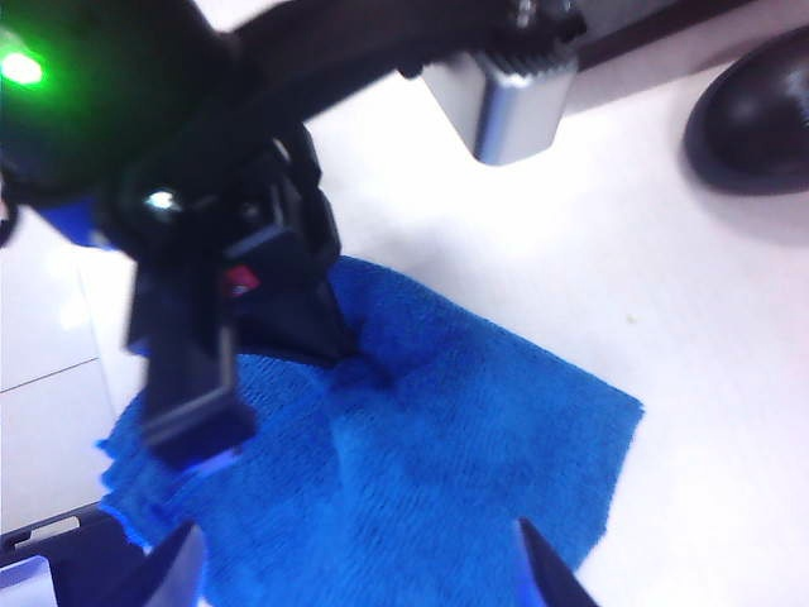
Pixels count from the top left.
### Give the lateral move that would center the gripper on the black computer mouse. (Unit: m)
It's 0.131 m to the right.

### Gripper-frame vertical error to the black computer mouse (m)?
0.030 m up in the tool frame.

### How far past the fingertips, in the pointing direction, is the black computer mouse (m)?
Approx. 0.154 m.

